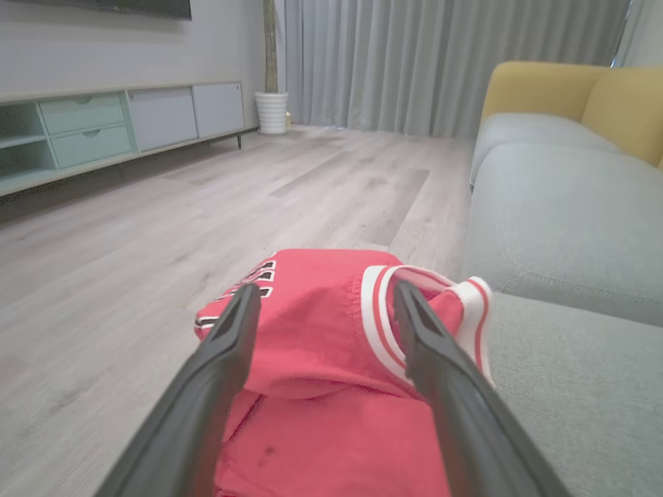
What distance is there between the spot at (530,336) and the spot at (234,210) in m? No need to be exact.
Roughly 1.5 m.
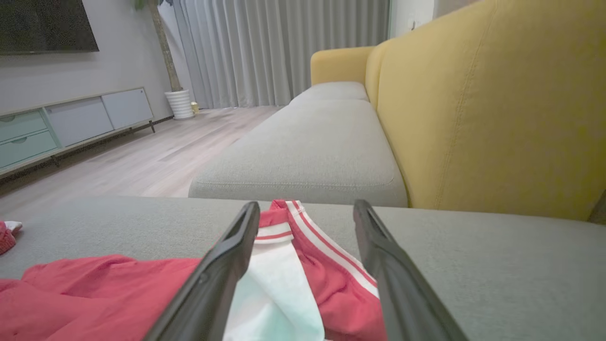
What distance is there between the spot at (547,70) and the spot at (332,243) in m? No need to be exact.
Roughly 0.4 m.
